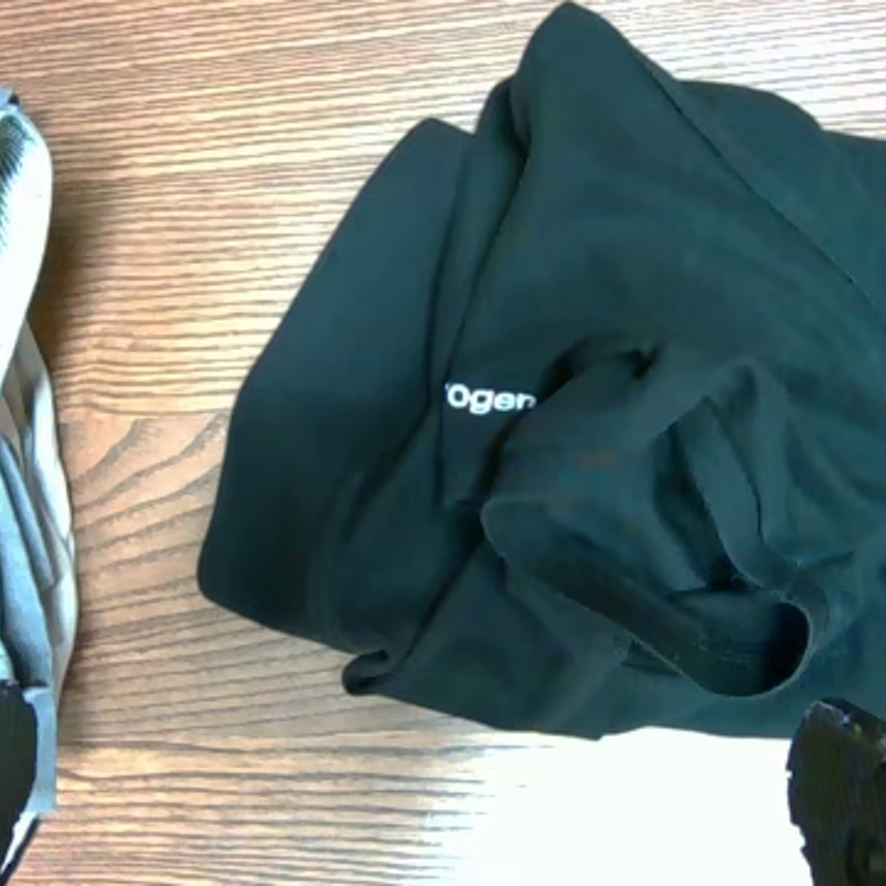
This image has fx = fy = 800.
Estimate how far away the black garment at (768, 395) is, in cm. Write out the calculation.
Real span ≈ 20.5 cm
Endpoints: (693, 727), (828, 134)
Span in the image = √((828 - 693)² + (727 - 134)²) = 608 px
Depth = focal length · real span / span in the image = 800 · 20.5 / 608 = 27.0 cm
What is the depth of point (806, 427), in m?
0.26
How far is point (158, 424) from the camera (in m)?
0.30
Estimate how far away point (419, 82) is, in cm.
28.8
